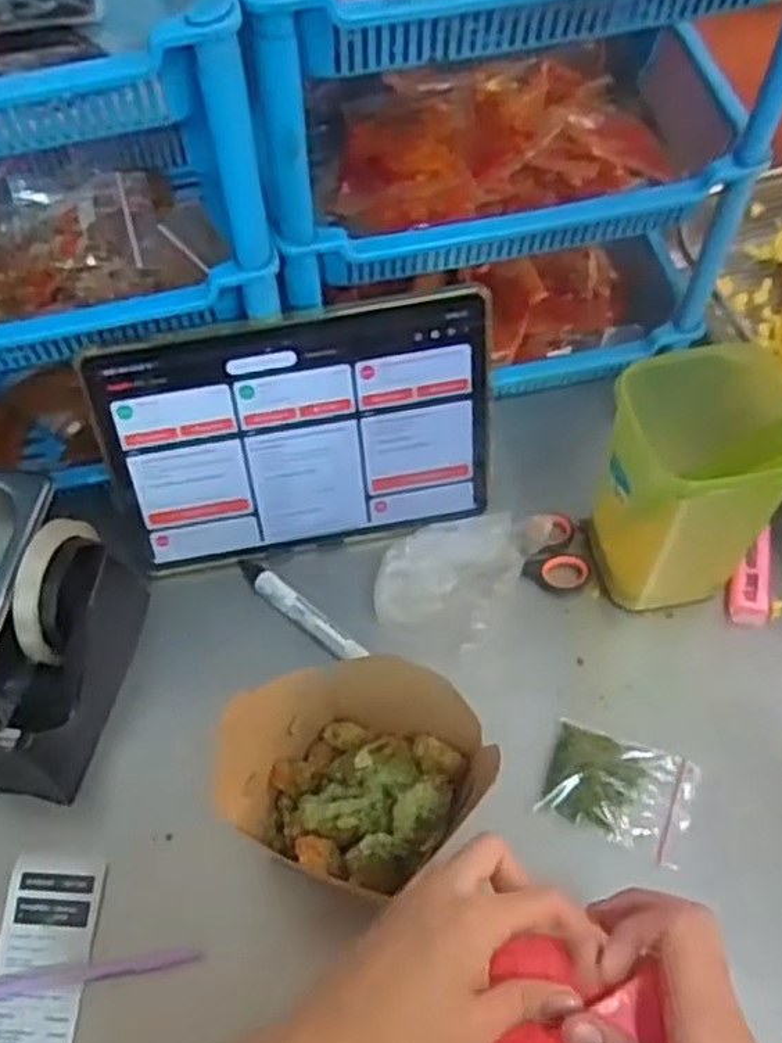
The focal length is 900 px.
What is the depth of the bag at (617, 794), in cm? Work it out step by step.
Endpoints: (546, 769), (690, 818)
Real size ~ 9.3 cm
Size in the image = sqrt((690 - 546)**2 + (818 - 769)**2) = 152 px
Distance from the camera = focal length * real size / size in the image = 900 * 9.3 / 152 = 55.1 cm
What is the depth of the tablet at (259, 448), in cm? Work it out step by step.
Endpoints: (103, 458), (490, 387)
Real size ~ 26.2 cm
Size in the image = sqrt((490 - 103)**2 + (458 - 387)**2) = 393 px
Distance from the camera = focal length * real size / size in the image = 900 * 26.2 / 393 = 60.0 cm
